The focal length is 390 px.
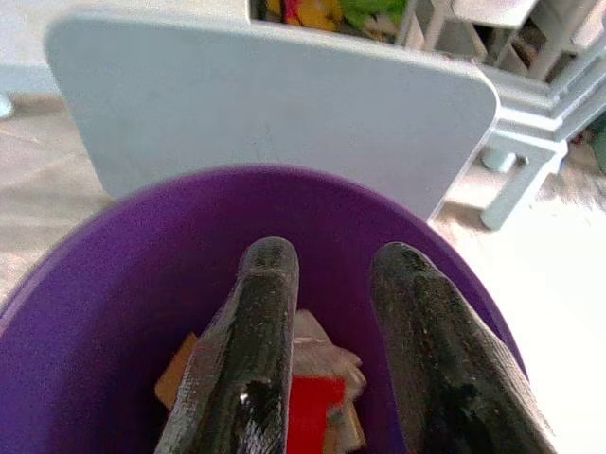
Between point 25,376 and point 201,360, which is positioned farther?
point 25,376

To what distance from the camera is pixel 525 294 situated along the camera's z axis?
3.051 ft

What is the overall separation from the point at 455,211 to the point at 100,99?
3.083 feet

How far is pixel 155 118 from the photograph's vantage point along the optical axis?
33.9cm

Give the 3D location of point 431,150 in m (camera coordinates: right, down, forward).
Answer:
(0.116, -0.070, 0.355)

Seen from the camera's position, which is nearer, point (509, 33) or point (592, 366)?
point (592, 366)

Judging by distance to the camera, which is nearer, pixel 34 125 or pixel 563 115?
pixel 563 115

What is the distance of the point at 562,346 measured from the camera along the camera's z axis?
0.864 m

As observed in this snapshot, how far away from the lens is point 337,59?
0.299 metres

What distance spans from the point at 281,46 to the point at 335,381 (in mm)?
320

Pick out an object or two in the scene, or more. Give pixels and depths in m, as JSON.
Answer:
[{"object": "trash", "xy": [316, 398], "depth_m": 0.387}]

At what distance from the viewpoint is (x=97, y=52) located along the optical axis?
29.7cm

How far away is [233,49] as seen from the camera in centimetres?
29.5

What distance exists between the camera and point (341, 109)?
32.9cm

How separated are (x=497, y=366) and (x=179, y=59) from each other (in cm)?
31.4

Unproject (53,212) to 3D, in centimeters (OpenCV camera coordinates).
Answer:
(-61.3, -3.5, 93.2)

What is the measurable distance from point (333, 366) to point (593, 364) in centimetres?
76.9

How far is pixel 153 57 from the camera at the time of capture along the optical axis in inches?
11.80
